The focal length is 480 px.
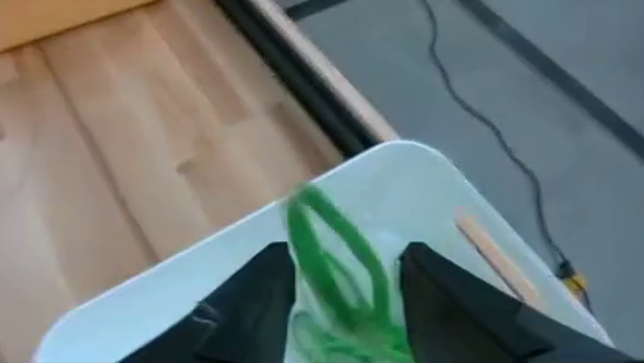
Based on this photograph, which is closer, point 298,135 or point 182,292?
point 182,292

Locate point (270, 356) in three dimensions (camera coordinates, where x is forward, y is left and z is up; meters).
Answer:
(0.076, 0.008, -0.028)

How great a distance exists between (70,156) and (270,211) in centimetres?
18.2

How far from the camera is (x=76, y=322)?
18.5 cm

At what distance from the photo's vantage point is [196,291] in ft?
0.74

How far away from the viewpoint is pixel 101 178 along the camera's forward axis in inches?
12.15

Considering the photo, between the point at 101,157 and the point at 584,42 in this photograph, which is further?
the point at 584,42

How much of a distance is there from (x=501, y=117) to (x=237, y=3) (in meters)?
1.21

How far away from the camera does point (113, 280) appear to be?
27.4 centimetres

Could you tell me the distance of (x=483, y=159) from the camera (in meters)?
1.36

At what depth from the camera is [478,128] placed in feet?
4.63

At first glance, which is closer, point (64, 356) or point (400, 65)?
point (64, 356)

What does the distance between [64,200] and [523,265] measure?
26.7cm

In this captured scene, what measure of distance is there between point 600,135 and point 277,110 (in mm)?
1370

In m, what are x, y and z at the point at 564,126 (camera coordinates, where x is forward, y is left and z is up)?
(1.428, -0.713, 0.161)

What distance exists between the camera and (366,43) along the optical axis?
1570 millimetres

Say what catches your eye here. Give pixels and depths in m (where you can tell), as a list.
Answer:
- green rubber band (326, 255)
- tan strip (498, 255): 0.224 m

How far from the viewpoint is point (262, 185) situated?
0.31 metres
